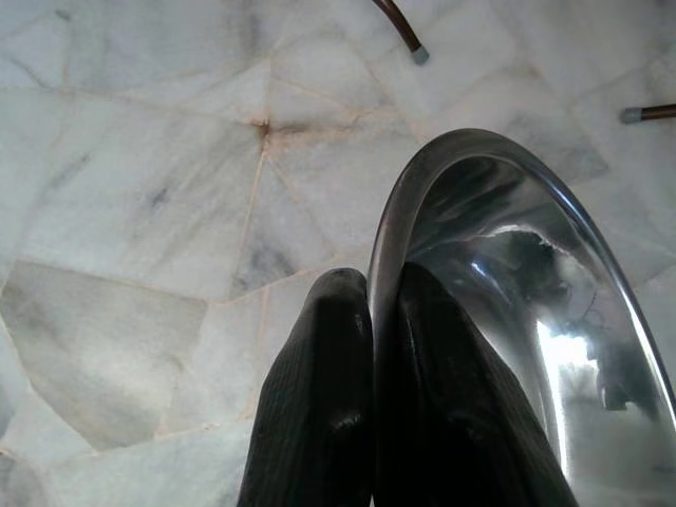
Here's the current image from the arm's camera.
The estimated depth of the surface at (655,27) from the camera is 82.4 centimeters.
Along the camera's viewing axis, the surface at (481,149) is 13.7 centimeters out.
As the crow flies, the surface at (639,358) to the surface at (655,27) is 92.0 centimeters.
The distance between the lens and the surface at (121,180) is 77.2 centimeters.
Depth-wise, of the surface at (321,120) and the surface at (639,358), the nearer is the surface at (639,358).
The camera is separated from the surface at (563,26) by 82.8 centimeters.
Looking through the camera, the surface at (158,187) is about 76.4 centimeters away.
